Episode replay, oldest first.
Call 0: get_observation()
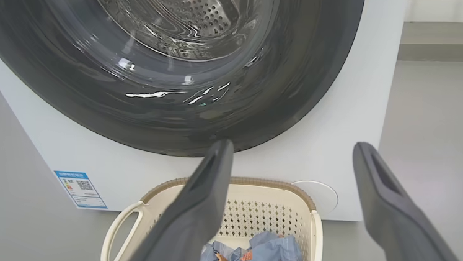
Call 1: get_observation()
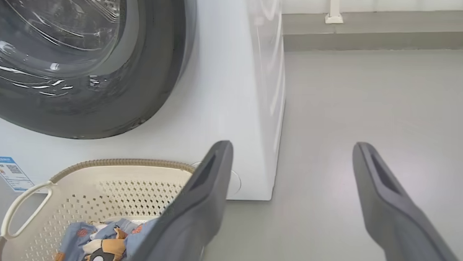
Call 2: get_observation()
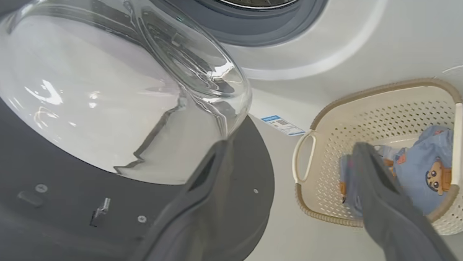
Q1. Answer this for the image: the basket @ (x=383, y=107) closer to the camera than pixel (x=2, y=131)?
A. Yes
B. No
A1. B

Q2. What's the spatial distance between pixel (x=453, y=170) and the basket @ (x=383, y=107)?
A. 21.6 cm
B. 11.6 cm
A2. A

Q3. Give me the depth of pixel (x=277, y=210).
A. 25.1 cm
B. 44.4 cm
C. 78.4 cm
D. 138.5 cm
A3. C

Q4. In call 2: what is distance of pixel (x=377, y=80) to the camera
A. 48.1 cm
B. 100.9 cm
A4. A

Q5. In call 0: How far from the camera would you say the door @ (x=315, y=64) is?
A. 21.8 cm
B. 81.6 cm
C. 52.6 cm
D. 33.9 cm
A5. D

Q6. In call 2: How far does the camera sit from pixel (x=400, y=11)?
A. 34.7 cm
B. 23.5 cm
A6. A

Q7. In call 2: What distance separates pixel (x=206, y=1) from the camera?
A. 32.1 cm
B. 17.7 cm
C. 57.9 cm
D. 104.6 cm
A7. C

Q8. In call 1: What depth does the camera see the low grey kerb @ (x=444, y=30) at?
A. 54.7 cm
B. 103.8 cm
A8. B

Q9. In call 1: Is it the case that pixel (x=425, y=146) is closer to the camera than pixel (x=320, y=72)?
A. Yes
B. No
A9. A

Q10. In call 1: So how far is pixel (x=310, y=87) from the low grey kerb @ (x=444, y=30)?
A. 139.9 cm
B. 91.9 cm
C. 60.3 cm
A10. C

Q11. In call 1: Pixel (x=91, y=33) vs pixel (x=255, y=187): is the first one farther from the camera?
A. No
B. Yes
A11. A

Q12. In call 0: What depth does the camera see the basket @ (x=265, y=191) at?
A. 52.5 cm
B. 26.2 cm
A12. A

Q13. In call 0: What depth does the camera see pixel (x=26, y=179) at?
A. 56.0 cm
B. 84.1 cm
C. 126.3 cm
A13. B

